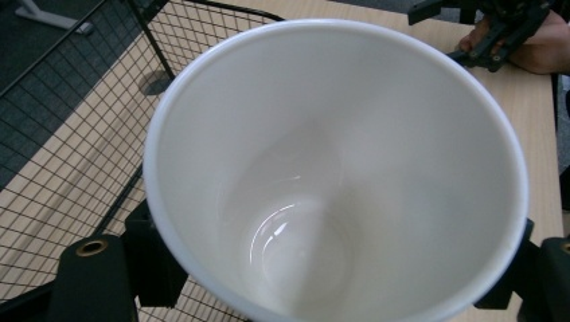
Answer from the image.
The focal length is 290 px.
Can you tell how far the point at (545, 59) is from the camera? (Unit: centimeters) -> Depth: 36.7 cm.
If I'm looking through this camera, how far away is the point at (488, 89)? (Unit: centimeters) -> The camera is 38.2 cm from the point at (488, 89).
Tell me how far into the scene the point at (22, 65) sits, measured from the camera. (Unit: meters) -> Roughly 1.415 m from the viewpoint.
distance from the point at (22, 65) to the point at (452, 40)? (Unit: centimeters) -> roughly 184.5 cm
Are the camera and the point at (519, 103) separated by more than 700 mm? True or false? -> False
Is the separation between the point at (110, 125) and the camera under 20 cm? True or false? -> False
